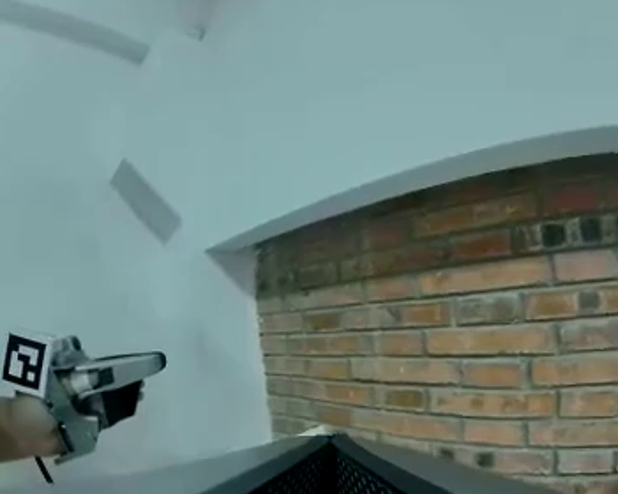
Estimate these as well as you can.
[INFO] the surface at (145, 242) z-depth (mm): 723
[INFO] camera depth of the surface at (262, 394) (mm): 712
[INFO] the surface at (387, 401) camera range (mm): 485
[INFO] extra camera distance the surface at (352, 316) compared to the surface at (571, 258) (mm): 246
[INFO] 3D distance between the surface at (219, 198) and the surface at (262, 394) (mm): 566
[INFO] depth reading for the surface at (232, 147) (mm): 687
